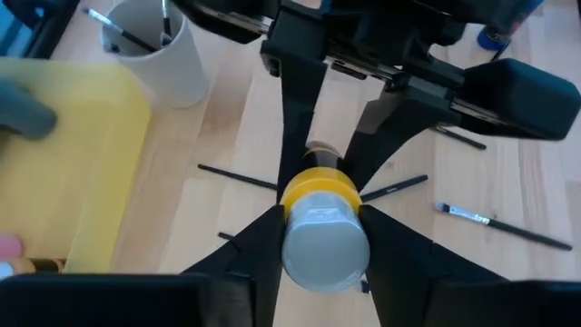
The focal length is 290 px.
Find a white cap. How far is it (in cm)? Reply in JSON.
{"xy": [325, 245], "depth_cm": 8.7}
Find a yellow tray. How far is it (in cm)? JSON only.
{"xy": [67, 173], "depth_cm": 34.9}
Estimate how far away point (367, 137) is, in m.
0.148
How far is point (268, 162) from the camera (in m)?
0.345
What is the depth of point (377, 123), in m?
0.144
